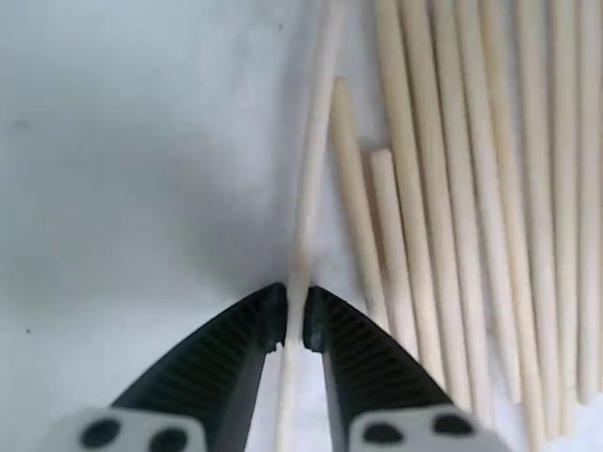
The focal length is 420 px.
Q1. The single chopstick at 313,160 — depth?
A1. That's 12.0 centimetres.

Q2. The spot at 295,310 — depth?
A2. About 13.3 centimetres from the camera.

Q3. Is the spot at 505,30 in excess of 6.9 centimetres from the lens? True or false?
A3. true

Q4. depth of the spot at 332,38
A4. About 11.2 centimetres from the camera.

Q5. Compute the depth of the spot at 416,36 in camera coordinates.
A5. Looks like 11.3 centimetres.

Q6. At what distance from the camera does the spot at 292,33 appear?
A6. Maybe 11.3 centimetres.

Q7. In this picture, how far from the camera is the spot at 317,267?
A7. Around 13.4 centimetres.

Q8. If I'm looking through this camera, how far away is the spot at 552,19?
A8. Estimated at 11.6 centimetres.

